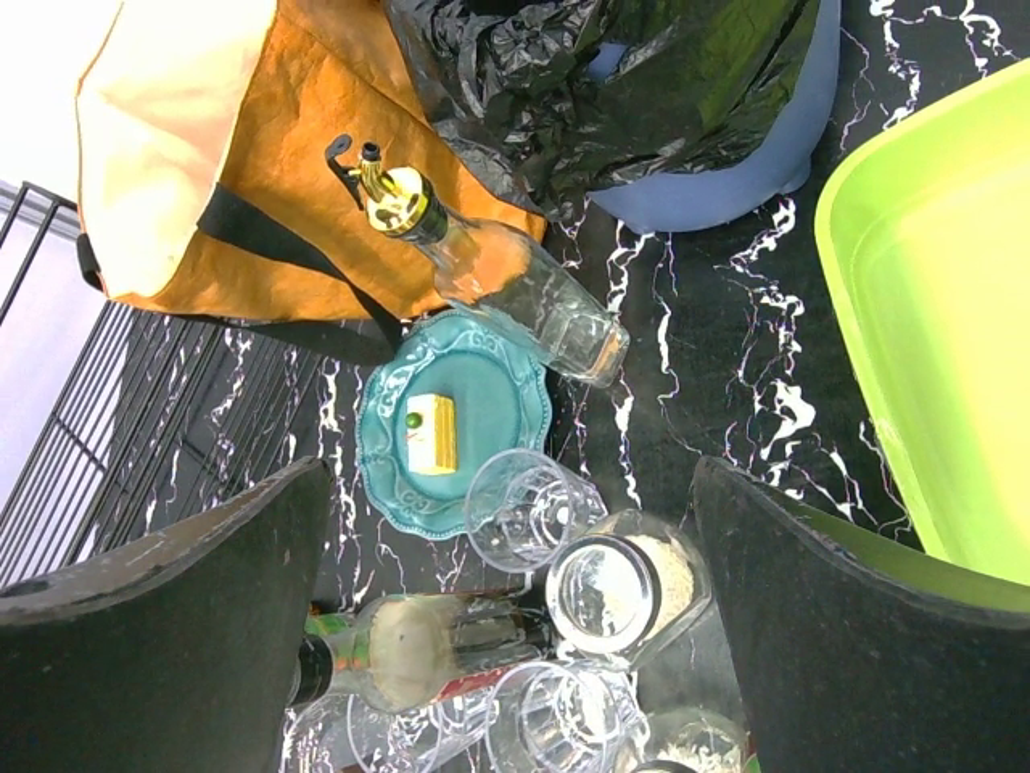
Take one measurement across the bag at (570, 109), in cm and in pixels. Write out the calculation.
True span ≈ 20.2 cm
Edges: (425, 109), (779, 109)
Apparent span = 779 − 425 = 354 px
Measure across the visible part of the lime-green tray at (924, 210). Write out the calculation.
True span ≈ 25.3 cm
Edges: (922, 110), (922, 541)
Apparent span = 541 − 110 = 431 px
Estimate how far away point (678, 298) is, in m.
0.506
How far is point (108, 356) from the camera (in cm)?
89.0
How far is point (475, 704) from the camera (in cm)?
49.8
